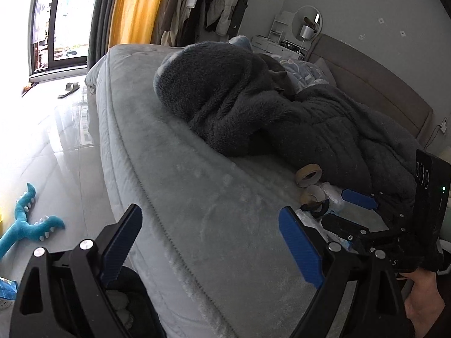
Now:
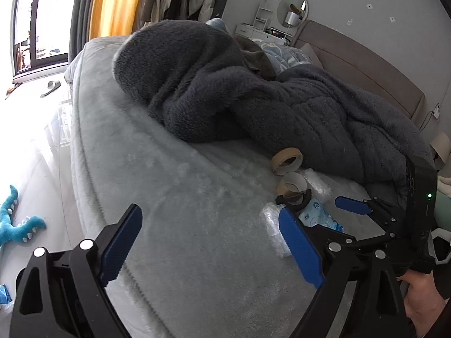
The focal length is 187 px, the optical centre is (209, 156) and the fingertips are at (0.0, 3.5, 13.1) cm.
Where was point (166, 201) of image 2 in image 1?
[217, 207]
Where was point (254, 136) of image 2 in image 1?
[282, 153]
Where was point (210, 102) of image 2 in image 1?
[251, 123]
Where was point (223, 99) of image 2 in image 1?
[262, 121]
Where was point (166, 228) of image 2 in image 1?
[219, 229]
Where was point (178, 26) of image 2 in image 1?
[220, 49]
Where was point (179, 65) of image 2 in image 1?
[222, 87]
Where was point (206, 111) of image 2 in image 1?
[247, 131]
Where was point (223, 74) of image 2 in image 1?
[263, 99]
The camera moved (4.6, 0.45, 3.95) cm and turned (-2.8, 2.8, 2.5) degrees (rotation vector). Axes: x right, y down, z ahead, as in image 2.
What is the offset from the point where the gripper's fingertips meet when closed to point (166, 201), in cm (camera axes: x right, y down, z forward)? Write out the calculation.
Match in image 1: (217, 207)
Lens distortion: small
Corrected for the turn = (217, 207) rotated by (2.8, -2.8, -2.5) degrees = (210, 197)
Shift in x = 210 - 166 = 44 px
Pixels from centre = 210 - 209 = 1 px
Depth = (focal length · move right - pixels from centre · move ahead) / shift = (187 · 4.6 - 1 · 3.95) / 44 = (860.2 - 3.95) / 44 = 856.25 / 44 = 19.5 cm
Right of the camera ≈ -4.6 cm
Down from the camera ≈ 4.9 cm
From the fingertips = (right, down, depth) - fingertips = (-4.6, 4.9, 19.5) - (0.0, 3.5, 13.1) = (-4.6, 1.4, 6.4) cm
Between the fingers? no
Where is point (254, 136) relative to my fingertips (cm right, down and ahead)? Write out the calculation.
Match in image 1: (282, 153)
Lens distortion: too large to triangulate
Estimated depth ≈ 28.9 cm
Right of the camera ≈ 7.2 cm
Down from the camera ≈ -3.1 cm
From the fingertips = (right, down, depth) - fingertips = (7.2, -3.1, 28.9) - (0.0, 3.5, 13.1) = (7.2, -6.6, 15.8) cm
Between the fingers? no
